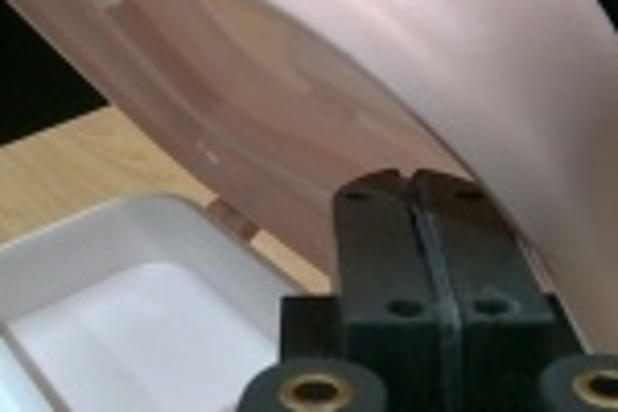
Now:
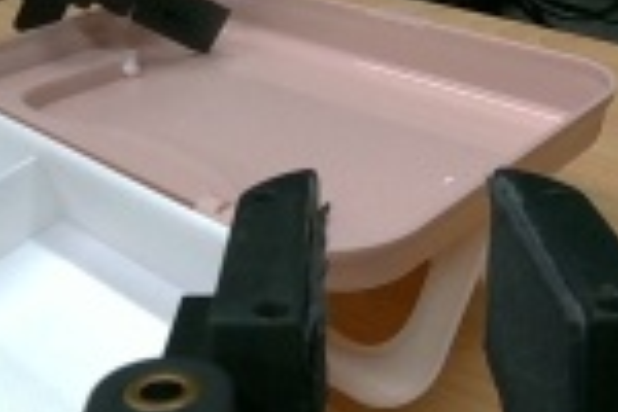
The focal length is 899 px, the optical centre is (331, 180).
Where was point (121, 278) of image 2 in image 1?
out of view
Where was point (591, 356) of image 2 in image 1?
on the gripper
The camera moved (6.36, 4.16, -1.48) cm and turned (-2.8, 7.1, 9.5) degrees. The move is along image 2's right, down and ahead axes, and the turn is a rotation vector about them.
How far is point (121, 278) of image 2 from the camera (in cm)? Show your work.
Match in image 1: out of view, so can't triangulate
Estimated depth ≈ 25.2 cm
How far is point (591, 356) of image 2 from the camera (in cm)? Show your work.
Match in image 1: it moves with the camera, so can't triangulate
Estimated depth ≈ 7.2 cm
